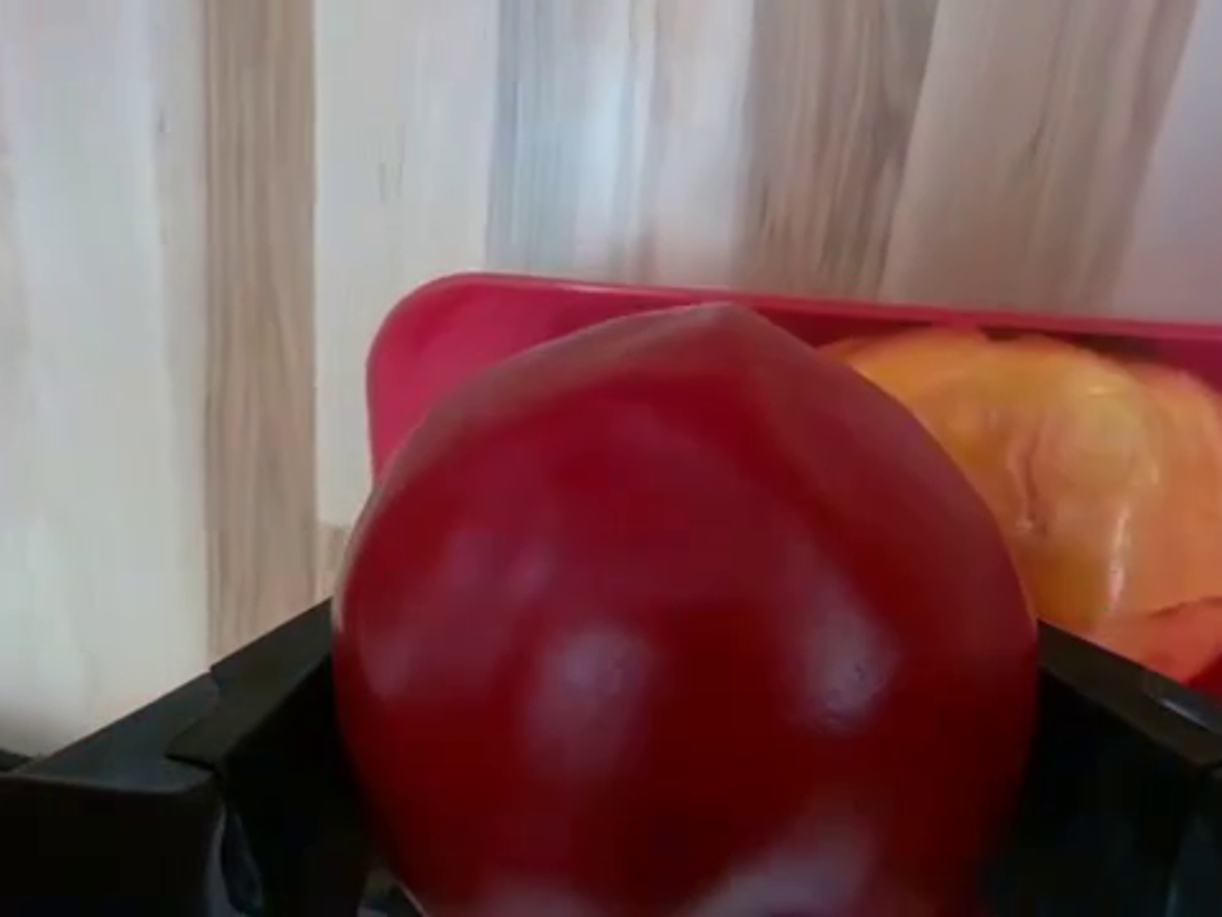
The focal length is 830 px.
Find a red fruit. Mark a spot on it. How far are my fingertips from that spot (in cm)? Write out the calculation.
Where the fingertips would meet: at (652, 612), depth ≈ 11.0 cm
Red fruit: at (688, 673), depth ≈ 6.1 cm
Forward = object depth - fingertip depth = 6.1 - 11.0 = -4.9 cm
Right of the fingertips ≈ -0.2 cm
Down from the fingertips ≈ -0.4 cm
Straight-line distance = √(forward² + right² + down²) = √((-4.9)² + (-0.2)² + (-0.4)²) = 4.9 cm
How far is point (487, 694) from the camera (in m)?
0.064
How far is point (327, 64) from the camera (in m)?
0.189
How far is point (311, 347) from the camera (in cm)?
21.0
